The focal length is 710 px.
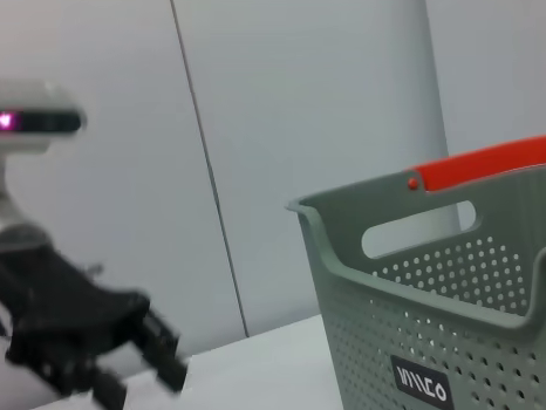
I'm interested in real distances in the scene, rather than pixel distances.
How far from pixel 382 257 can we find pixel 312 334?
0.939 feet

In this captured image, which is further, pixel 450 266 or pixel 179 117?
pixel 179 117

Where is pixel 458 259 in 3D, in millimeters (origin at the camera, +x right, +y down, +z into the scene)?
(158, 46, 600)

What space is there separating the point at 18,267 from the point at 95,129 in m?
0.34

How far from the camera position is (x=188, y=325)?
2.888ft

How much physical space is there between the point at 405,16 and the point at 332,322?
55.3cm

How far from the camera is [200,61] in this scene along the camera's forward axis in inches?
33.28

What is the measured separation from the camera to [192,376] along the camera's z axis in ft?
2.56

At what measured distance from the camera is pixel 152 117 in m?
0.84

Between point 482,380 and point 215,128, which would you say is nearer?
point 482,380

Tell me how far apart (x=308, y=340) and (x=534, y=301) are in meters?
0.56

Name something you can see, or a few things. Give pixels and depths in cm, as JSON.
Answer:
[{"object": "bin", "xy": [498, 318], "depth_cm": 30.1}]

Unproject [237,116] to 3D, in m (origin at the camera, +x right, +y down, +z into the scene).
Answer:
(-0.043, -0.108, 0.869)

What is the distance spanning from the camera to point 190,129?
0.85 m

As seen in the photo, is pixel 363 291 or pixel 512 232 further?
pixel 512 232

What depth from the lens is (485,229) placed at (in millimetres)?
603

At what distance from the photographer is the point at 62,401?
0.80 metres

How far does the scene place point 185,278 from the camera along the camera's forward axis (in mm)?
873
